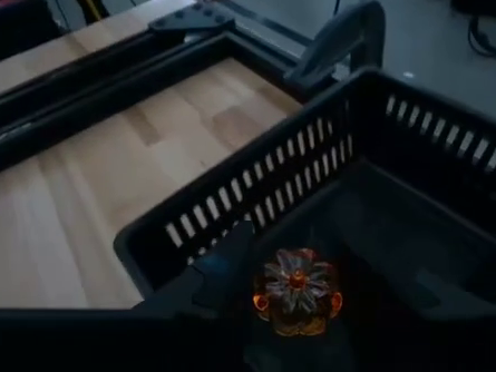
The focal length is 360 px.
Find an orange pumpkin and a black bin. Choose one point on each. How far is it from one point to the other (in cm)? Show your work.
Orange pumpkin: at (294, 289), depth ≈ 9.2 cm
Black bin: at (453, 211), depth ≈ 18.7 cm
Difference across the image ≈ 9.3 cm
Depth difference = 18.7 − 9.2 = 9.5 cm
Distance = √(difference across the image² + depth difference²) = √(9.3² + 9.5²) = 13.3 cm
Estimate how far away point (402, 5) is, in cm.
194.9
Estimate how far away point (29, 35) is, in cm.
182.7
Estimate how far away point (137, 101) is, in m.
0.29
